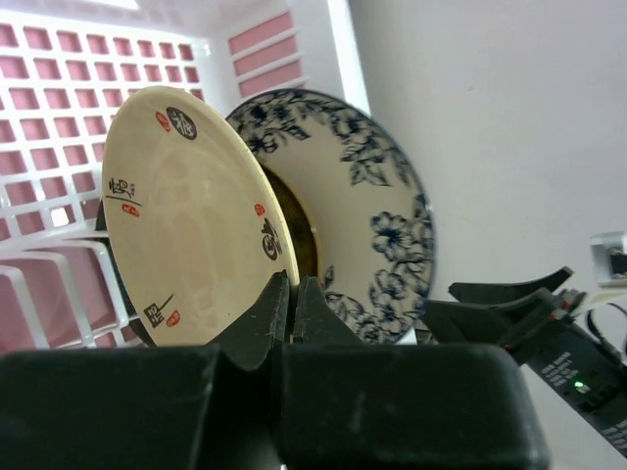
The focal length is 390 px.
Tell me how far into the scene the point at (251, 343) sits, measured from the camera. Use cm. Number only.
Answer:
8.1
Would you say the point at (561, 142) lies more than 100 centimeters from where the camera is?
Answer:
No
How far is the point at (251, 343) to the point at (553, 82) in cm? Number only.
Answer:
62.9
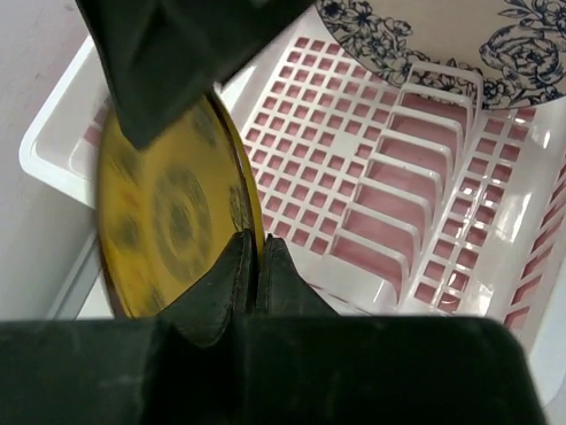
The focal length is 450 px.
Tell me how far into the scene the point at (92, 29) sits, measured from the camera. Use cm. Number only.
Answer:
14.4
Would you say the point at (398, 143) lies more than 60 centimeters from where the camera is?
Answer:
No
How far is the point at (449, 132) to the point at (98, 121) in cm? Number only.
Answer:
32.9
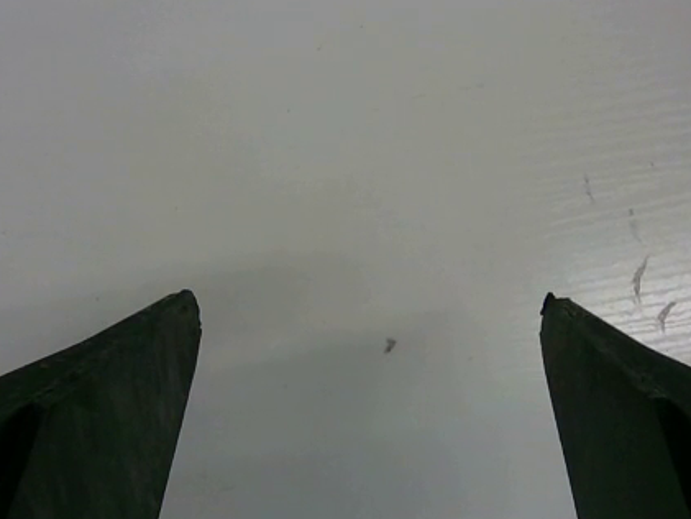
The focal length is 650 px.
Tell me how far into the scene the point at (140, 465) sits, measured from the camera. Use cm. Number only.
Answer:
12.1
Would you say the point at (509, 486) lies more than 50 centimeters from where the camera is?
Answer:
No
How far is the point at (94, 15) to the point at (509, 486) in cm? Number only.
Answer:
26.2
